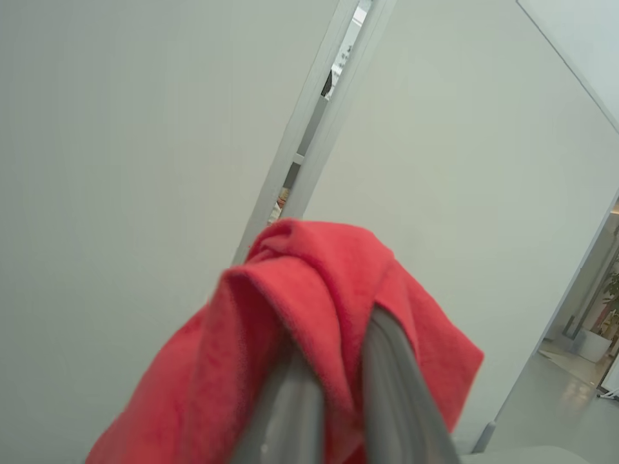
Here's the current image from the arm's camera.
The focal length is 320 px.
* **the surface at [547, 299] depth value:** 867 mm
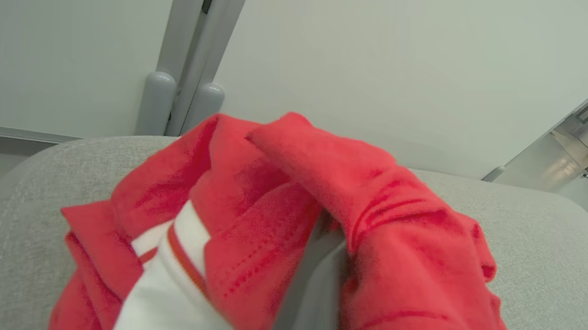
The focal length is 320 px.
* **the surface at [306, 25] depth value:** 445 mm
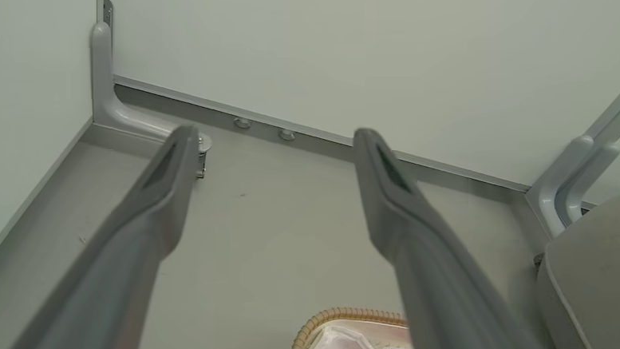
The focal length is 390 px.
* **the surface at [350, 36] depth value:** 618 mm
